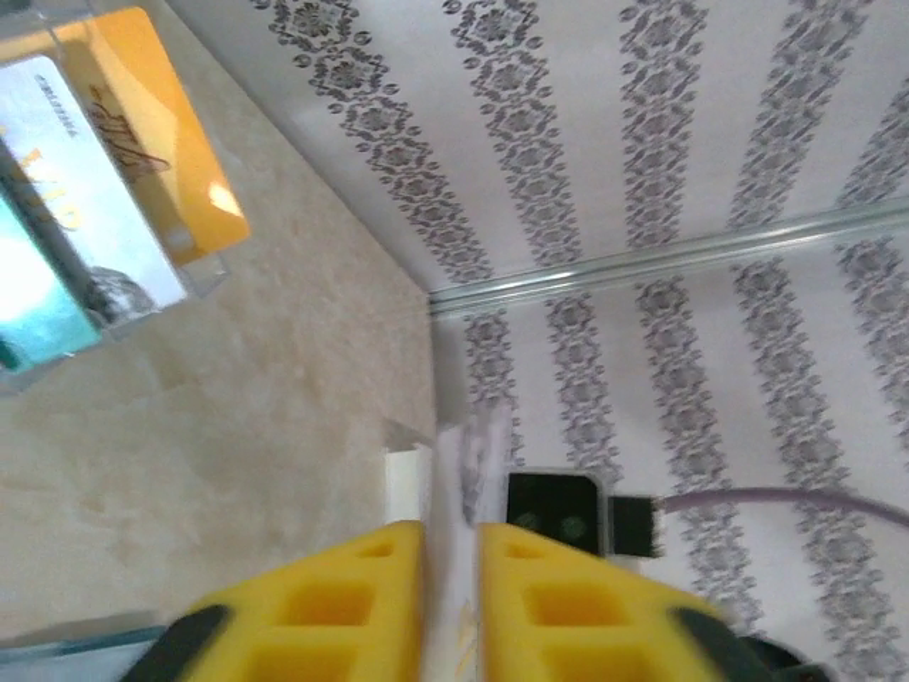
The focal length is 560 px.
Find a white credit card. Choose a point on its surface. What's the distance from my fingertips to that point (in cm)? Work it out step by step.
Where the fingertips would meet: at (449, 549), depth ≈ 9.4 cm
White credit card: at (58, 171), depth ≈ 18.0 cm
Ahead = object depth - fingertip depth = 18.0 - 9.4 = 8.6 cm
Right of the fingertips ≈ -12.7 cm
Down from the fingertips ≈ -9.1 cm
Straight-line distance = √(ahead² + right² + down²) = √(8.6² + (-12.7)² + (-9.1)²) = 17.8 cm
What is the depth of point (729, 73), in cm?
52.4
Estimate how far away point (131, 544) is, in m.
0.278
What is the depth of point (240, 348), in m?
0.391
